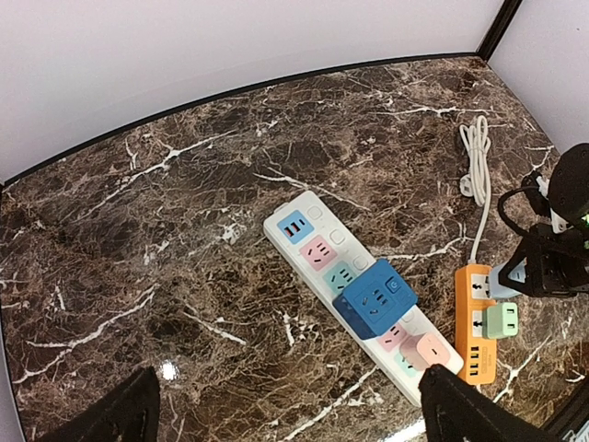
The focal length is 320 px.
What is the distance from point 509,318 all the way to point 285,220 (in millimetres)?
299

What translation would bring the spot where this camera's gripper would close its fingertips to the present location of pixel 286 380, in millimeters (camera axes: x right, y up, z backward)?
(-3, -130, -243)

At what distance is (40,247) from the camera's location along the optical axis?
38.5cm

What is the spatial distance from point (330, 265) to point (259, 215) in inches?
4.71

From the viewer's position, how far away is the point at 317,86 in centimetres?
52.6

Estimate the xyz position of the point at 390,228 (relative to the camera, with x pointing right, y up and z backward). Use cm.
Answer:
(14.3, -0.9, -41.9)

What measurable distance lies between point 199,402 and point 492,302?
1.278 feet

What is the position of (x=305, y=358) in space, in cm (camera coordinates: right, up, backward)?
(2.1, -16.0, -34.7)

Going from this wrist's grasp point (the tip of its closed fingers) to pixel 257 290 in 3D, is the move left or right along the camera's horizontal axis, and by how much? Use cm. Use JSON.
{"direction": "left", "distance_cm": 3.8}

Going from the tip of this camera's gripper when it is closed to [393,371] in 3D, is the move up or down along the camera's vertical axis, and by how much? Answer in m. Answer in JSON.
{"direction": "down", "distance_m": 0.114}

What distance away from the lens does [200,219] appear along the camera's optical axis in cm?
41.4

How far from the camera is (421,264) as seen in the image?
399 mm

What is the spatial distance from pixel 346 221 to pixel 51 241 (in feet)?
1.44

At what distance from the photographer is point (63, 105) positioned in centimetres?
39.8

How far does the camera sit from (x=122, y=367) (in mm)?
329

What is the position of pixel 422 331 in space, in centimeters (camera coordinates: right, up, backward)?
(16.0, -12.9, -33.3)

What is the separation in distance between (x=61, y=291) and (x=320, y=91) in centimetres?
52.4

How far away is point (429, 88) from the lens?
1.792 ft

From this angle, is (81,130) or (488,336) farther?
(81,130)

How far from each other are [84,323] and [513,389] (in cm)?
60.2

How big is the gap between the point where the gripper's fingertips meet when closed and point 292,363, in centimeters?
27.5

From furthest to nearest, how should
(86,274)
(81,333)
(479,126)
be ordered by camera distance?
1. (479,126)
2. (86,274)
3. (81,333)

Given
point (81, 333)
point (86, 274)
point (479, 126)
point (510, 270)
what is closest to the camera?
point (510, 270)

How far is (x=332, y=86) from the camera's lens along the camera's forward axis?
0.53 m

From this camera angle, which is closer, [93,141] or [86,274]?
[86,274]

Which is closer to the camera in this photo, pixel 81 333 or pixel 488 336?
pixel 488 336

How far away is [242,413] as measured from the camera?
1.038ft
